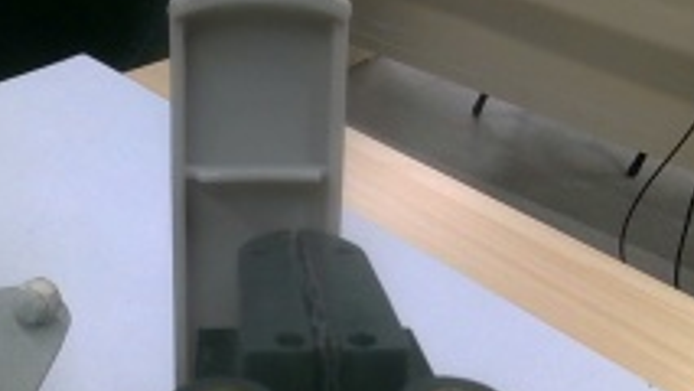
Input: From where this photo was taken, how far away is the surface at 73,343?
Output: In this image, the depth of the surface at 73,343 is roughly 27 cm.
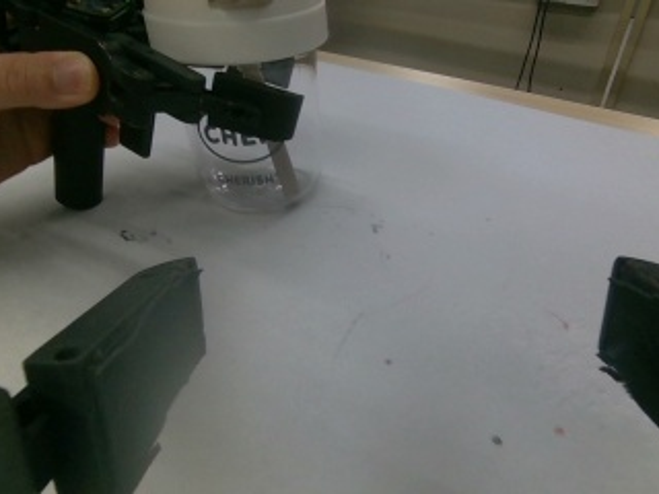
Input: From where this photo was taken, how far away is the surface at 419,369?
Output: In this image, the depth of the surface at 419,369 is roughly 17 cm.
